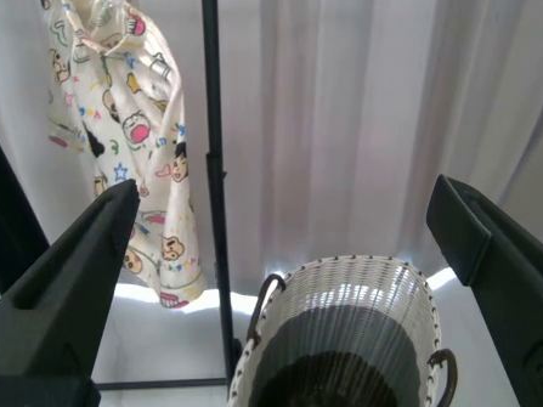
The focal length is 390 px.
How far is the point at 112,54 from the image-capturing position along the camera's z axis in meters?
0.468

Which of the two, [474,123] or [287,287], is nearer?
[287,287]

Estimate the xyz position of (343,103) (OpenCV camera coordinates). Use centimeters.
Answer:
(19.3, -26.9, 106.1)

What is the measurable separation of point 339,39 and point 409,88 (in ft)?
0.793

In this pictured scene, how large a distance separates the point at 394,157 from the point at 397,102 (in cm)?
17.4

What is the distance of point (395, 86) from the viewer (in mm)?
1043

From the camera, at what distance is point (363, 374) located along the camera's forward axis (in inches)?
39.28

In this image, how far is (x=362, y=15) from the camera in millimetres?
930

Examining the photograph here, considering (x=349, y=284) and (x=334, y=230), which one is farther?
(x=334, y=230)

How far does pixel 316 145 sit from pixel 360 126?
13.2 cm

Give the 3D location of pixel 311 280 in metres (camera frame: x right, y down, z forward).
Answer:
(0.087, 0.167, 0.857)

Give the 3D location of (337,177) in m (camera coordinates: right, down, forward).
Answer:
(0.199, -0.078, 1.200)

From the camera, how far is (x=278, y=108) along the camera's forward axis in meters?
1.041

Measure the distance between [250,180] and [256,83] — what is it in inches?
11.28

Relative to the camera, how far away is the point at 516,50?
1007mm

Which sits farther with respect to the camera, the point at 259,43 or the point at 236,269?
the point at 236,269

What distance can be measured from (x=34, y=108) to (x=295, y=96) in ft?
2.305

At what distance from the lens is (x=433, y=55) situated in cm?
100.7

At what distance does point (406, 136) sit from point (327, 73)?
31.3cm

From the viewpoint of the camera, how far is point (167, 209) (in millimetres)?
511

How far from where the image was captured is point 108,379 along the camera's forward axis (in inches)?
42.64
